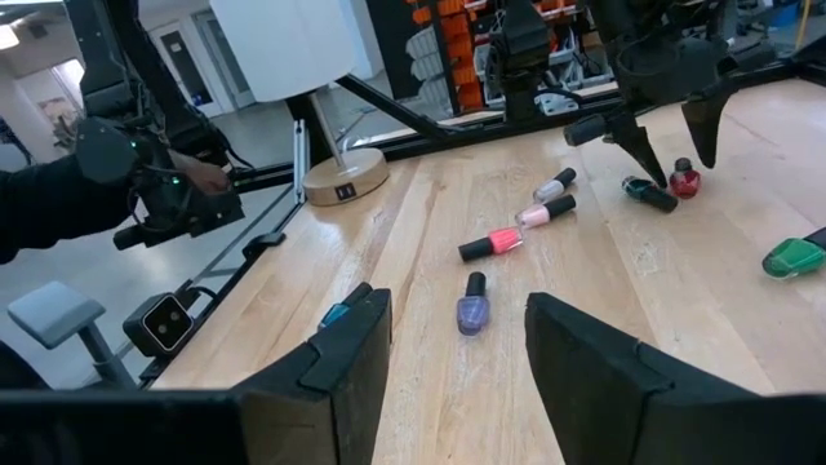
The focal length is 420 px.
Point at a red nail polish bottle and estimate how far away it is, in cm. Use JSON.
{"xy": [684, 180], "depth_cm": 39.5}
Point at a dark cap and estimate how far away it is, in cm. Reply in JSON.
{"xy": [478, 249], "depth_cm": 40.3}
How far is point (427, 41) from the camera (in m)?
2.594
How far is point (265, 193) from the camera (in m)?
0.785
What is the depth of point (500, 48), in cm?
60.1
